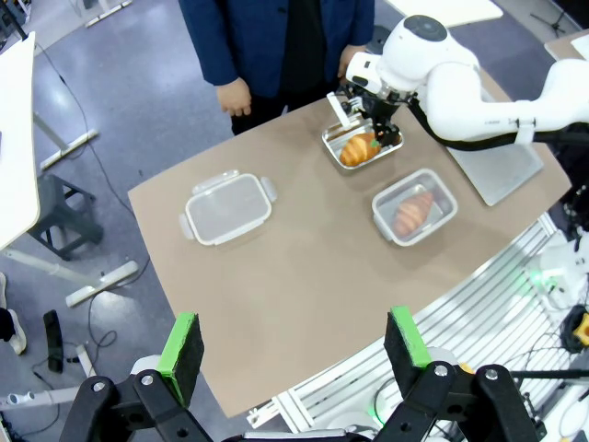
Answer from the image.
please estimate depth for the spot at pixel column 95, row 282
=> 59.3 in.
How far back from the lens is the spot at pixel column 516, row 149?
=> 33.2 in.
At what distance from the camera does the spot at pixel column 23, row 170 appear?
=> 32.2 in.
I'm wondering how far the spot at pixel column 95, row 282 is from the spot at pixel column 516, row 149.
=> 75.2 in.
